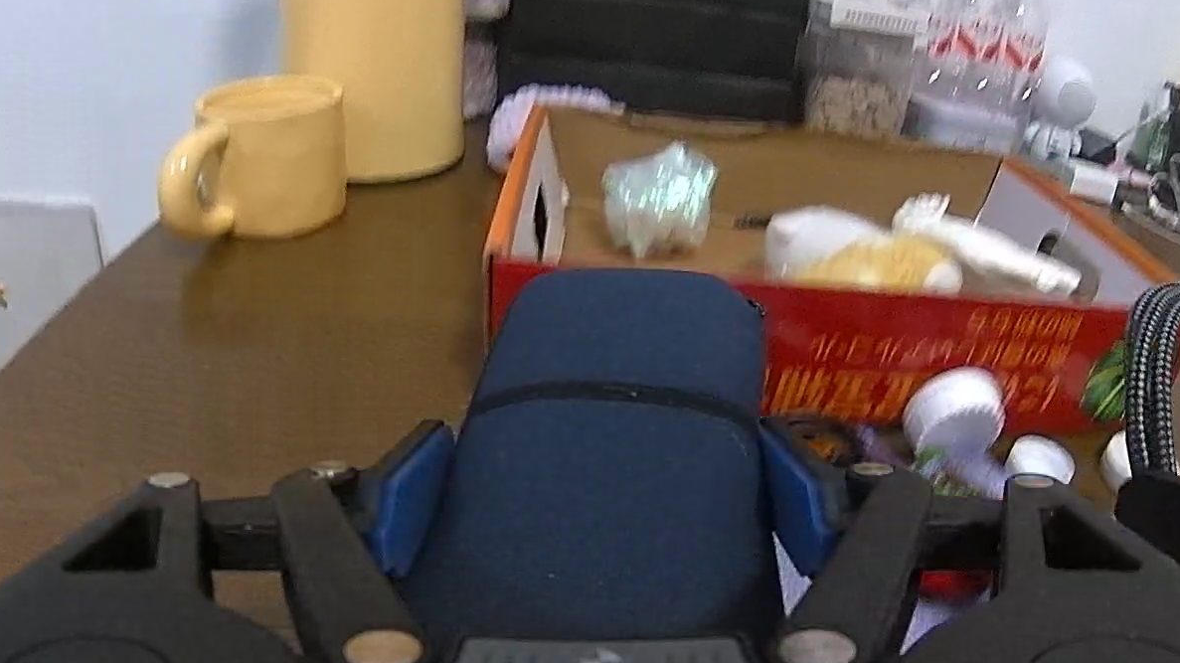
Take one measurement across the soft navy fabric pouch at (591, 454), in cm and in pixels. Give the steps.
Real size ≈ 5.7 cm
Endpoints: (454, 456), (759, 452)
Size in the image = √((759 - 454)² + (456 - 452)²) = 305 px
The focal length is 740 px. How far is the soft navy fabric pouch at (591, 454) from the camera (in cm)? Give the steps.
Depth = focal length × real size / size in the image = 740 × 5.7 / 305 = 13.8 cm
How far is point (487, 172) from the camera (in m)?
0.530
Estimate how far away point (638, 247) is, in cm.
40.1
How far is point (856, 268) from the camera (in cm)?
30.5
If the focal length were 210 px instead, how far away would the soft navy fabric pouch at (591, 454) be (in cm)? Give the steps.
Depth = focal length × real size / size in the image = 210 × 5.7 / 305 = 3.9 cm
